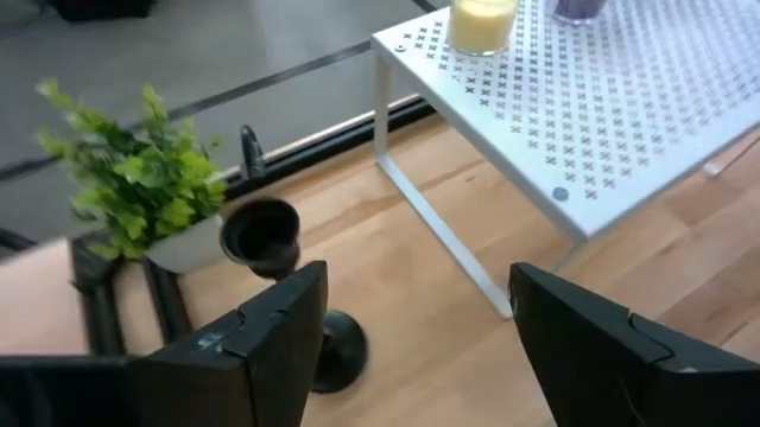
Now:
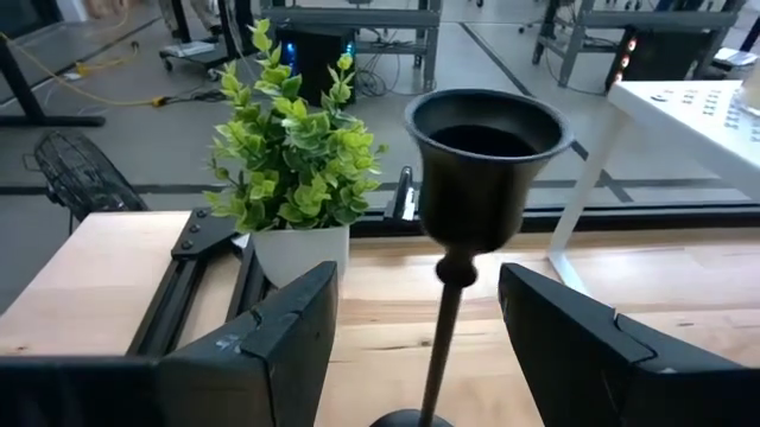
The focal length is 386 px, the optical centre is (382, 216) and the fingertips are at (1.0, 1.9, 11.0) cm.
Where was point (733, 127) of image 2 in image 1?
[444, 68]
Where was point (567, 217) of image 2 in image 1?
[379, 126]
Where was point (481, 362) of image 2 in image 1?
[350, 262]
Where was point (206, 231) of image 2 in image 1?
[96, 257]
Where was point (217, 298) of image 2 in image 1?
[137, 300]
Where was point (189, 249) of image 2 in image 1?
[91, 279]
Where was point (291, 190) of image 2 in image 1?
[158, 210]
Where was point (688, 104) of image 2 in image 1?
[419, 49]
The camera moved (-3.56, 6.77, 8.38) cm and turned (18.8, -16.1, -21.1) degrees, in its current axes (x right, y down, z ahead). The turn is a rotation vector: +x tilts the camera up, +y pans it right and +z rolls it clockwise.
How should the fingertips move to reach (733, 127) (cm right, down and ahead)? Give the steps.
Same point in image 1: (444, 68)
Lens distortion: small
Without the rotation = (444, 68) rotated by (-18.8, 16.1, 21.1) degrees = (585, 245)
Disparity in x = 585 - 733 = -148 px
Pixels from centre = 585 - 382 = 203 px
Depth = (focal length * move right - pixels from centre * move ahead) / disparity = (386 * (-3.56) - 203 * 8.38) / (-148) = (-1374.16 - 1701.14) / (-148) = -3075.3 / (-148) = 20.8 cm
Right of the camera ~ 19.2 cm
Down from the camera ~ -4.9 cm
Offset = (right, down, depth) - fingertips = (19.2, -4.9, 20.8) - (1.0, 1.9, 11.0) = (18.2, -6.8, 9.8) cm
Would the fingertips close on that exact spot? no
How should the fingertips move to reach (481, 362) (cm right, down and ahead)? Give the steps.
Same point in image 1: (350, 262)
Lens distortion: small
Without the rotation = (350, 262) rotated by (-18.8, 16.1, 21.1) degrees = (419, 404)
Disparity in x = 419 - 481 = -62 px
Pixels from centre = 419 - 382 = 37 px
Depth = (focal length * move right - pixels from centre * move ahead) / disparity = (386 * (-3.56) - 37 * 8.38) / (-62) = (-1374.16 - 310.06) / (-62) = -1684.22 / (-62) = 27.2 cm
Right of the camera = (x - centre x) * depth / focal length = (481 - 382) * 27.2 / 386 = 7.0 cm
Down from the camera = (y - centre y) * depth / focal length = (362 - 216) * 27.2 / 386 = 10.3 cm
Offset = (right, down, depth) - fingertips = (7.0, 10.3, 27.2) - (1.0, 1.9, 11.0) = (6.0, 8.4, 16.2) cm
Would the fingertips close on that exact spot? no
